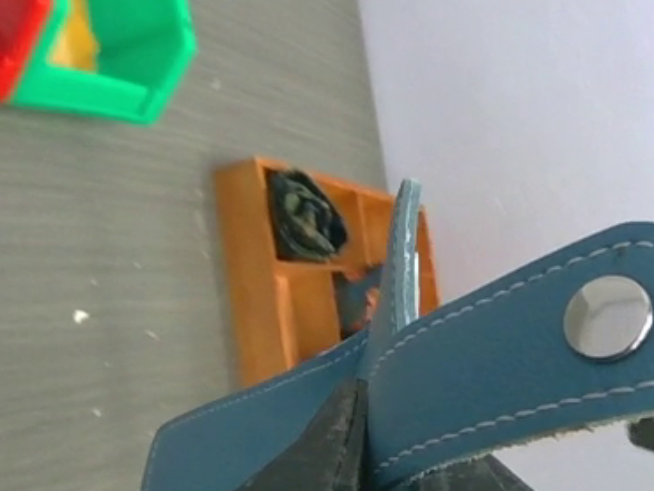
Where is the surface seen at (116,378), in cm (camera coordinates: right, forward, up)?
(-14.0, 52.5, -9.0)

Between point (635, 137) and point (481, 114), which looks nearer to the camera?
point (635, 137)

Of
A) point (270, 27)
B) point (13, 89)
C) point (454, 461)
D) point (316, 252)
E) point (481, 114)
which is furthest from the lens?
point (481, 114)

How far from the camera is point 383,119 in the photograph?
1.007 m

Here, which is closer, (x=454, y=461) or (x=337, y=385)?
(x=454, y=461)

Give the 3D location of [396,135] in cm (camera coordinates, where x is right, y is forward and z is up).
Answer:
(9.2, 99.7, 14.0)

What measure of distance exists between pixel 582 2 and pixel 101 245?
643 mm

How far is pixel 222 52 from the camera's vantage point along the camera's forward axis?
2.368 ft

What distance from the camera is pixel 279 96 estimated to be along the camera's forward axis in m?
0.793

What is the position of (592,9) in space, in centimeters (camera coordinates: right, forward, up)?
(31.2, 88.9, 27.5)

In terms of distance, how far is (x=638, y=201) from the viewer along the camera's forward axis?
0.844 m

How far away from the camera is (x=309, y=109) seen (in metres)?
0.842

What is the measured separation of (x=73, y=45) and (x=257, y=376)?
0.920ft

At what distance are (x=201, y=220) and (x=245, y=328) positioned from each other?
0.095 metres

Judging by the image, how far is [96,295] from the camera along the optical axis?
0.526 metres

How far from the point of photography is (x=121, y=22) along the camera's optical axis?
561 millimetres

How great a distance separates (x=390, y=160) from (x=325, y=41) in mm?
174

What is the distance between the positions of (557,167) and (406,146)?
19.7 cm

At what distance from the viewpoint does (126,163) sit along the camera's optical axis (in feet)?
1.909

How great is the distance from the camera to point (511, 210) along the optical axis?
915 millimetres

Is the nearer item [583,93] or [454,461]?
[454,461]

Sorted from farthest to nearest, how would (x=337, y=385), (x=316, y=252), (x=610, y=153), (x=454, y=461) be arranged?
1. (x=610, y=153)
2. (x=316, y=252)
3. (x=337, y=385)
4. (x=454, y=461)

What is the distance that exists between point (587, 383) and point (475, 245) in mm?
867
